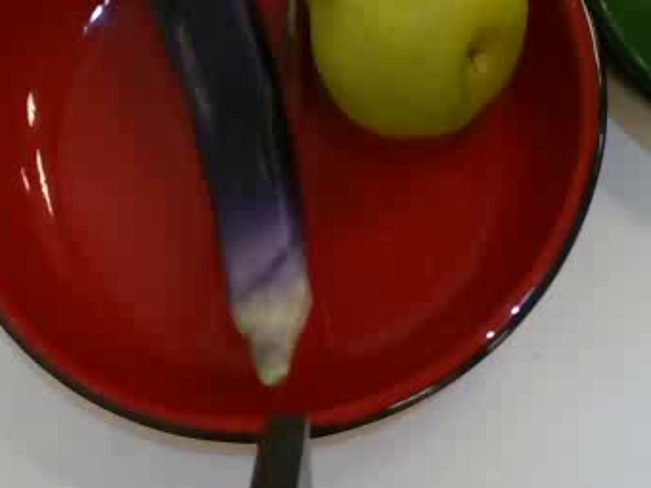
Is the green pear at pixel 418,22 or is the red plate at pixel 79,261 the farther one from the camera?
The red plate
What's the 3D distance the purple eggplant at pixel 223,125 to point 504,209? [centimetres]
10.7 cm
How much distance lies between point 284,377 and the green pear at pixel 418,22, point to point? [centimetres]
13.5 cm
